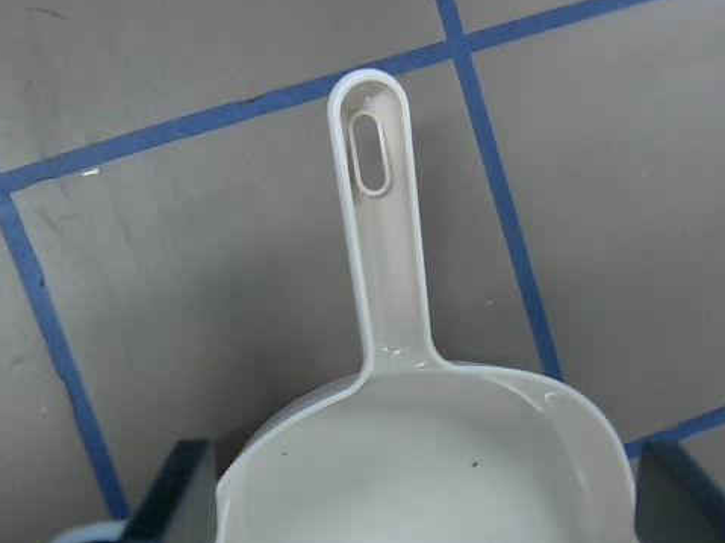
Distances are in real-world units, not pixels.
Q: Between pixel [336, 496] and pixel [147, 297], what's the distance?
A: 136 mm
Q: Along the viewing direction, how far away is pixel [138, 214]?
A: 332 mm
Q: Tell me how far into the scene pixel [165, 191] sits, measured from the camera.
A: 334 mm
